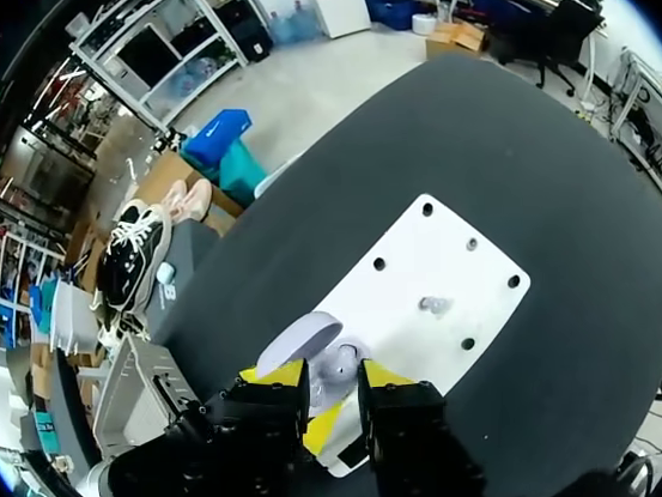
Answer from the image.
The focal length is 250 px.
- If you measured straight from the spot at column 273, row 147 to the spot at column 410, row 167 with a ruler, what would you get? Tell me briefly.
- About 140.6 cm, straight-line.
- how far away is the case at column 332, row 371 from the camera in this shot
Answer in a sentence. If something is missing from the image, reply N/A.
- The depth is 10.4 cm.
